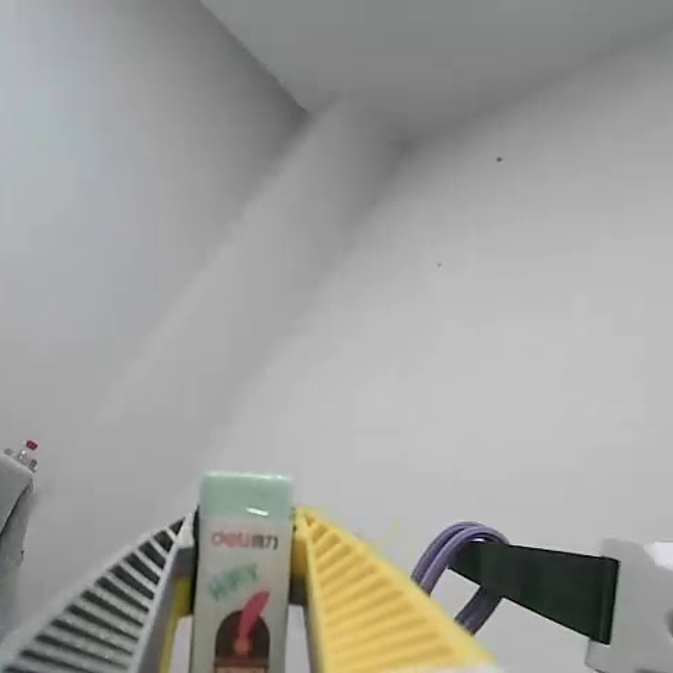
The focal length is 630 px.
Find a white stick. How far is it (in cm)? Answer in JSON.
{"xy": [243, 562], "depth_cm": 13.7}
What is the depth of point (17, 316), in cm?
184.6
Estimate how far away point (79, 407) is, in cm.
186.5
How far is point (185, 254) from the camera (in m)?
2.05
